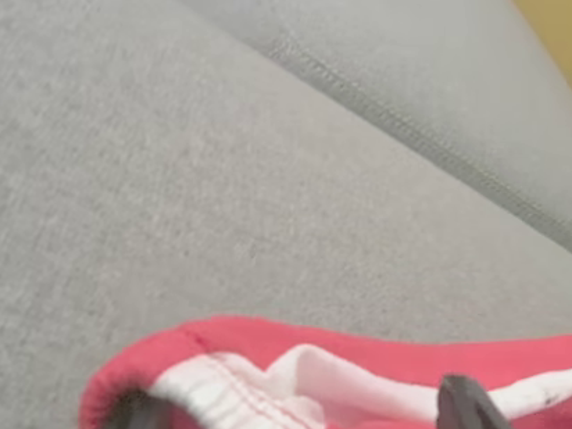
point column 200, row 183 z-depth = 22.3 cm.
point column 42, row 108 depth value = 20.7 cm.
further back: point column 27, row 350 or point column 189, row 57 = Point column 189, row 57.
